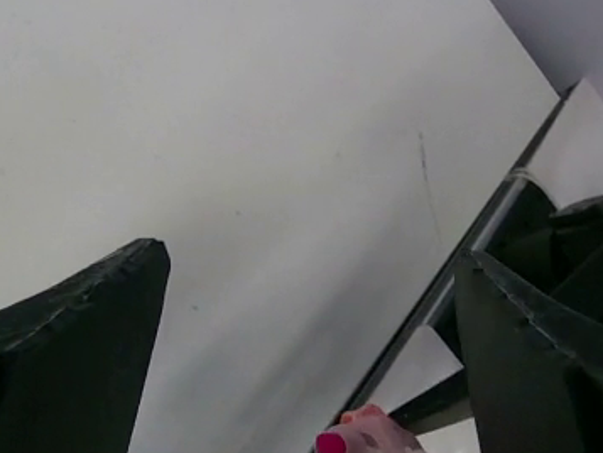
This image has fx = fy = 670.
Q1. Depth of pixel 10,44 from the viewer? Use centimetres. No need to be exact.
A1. 38

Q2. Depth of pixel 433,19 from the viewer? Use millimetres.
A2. 603

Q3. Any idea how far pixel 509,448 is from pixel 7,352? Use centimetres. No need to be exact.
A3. 8

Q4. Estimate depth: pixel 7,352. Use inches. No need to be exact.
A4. 3

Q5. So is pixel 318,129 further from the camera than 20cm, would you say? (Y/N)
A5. Y.

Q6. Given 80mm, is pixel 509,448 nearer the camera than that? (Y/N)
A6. N.

